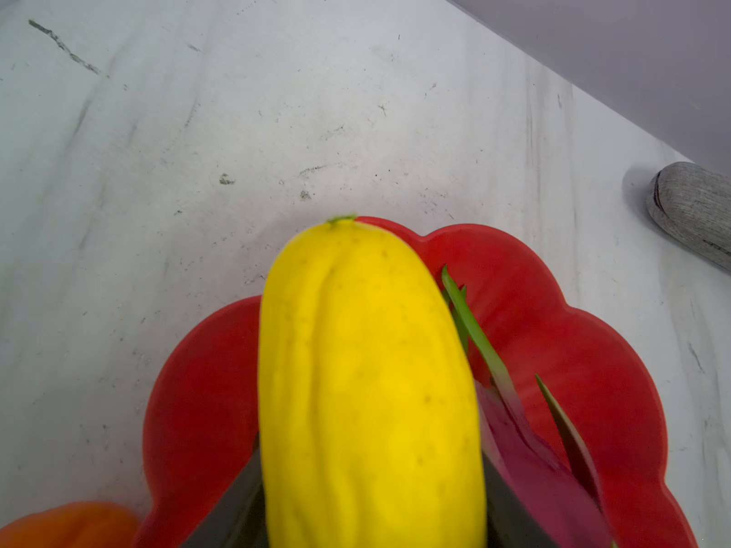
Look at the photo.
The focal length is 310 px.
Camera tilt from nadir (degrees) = 19
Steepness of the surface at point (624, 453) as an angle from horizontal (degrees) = 52
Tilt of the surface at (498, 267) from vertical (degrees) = 42
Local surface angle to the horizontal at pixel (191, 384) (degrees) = 42
